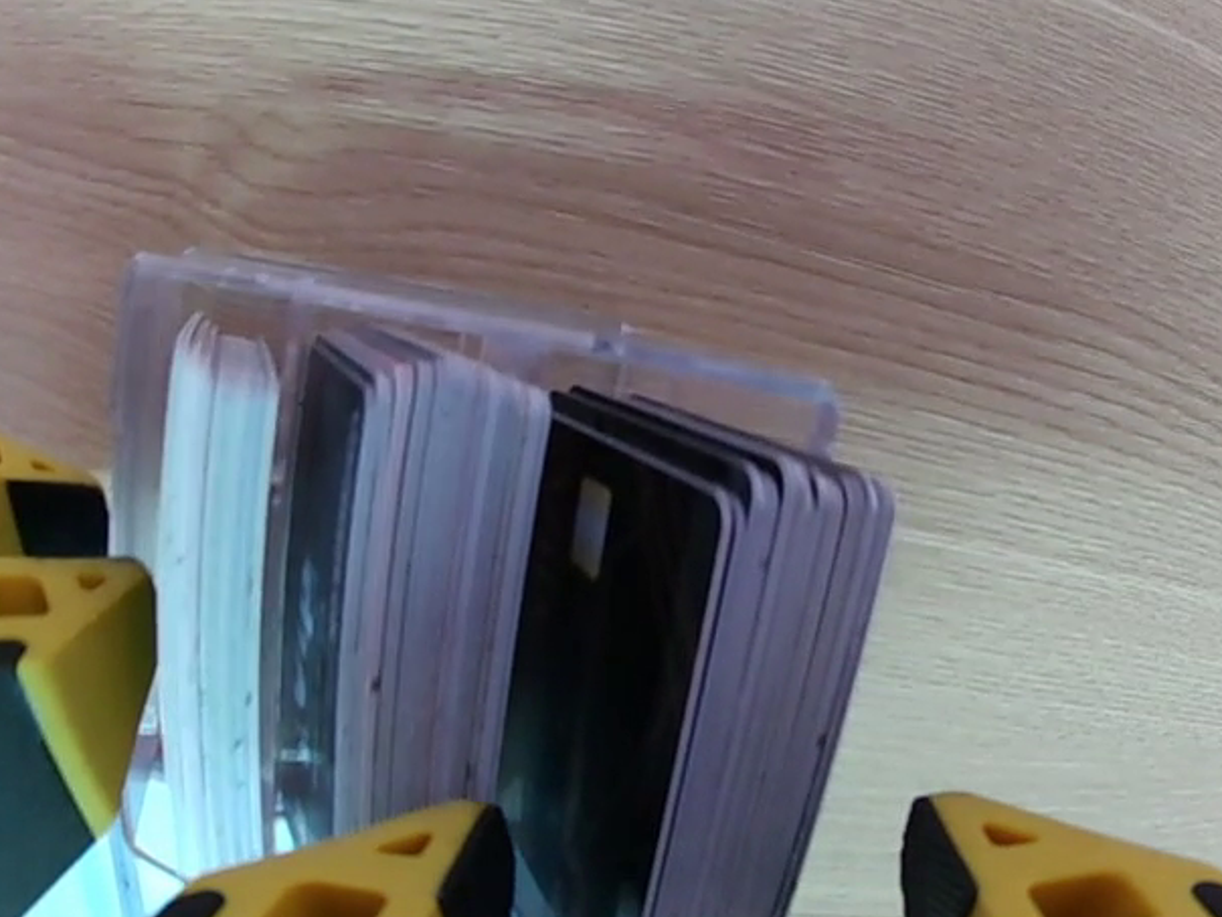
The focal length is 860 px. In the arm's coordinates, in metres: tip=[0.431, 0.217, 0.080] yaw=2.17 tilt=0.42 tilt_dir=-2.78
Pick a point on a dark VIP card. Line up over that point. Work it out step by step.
Dark VIP card: pixel (632, 535)
Where the gripper would land: (716, 840)
Error right in the image ≈ -0.009 m
Error up in the image ≈ 0.036 m
Image right, in the arm's axes = (cos(yaw), sin(yaw)) = (cos(2.17), sin(2.17)) = (-0.564, 0.826)
Image up, in the arm's axes = (-sin(yaw), cos(yaw)) = (-0.826, -0.564)
Move = error right × image right + error up × image up = -0.009 × (-0.564, 0.826) + 0.036 × (-0.826, -0.564) = (-0.025, -0.028) m
New position = tip + move = (0.431, 0.217) + (-0.025, -0.028) = (0.406, 0.189) m
Distance to move = √((-0.025)² + (-0.028)²) = 0.038 m
Lined up before the move (within 0.02 m)? 0.038 ≥ 0.02, so no
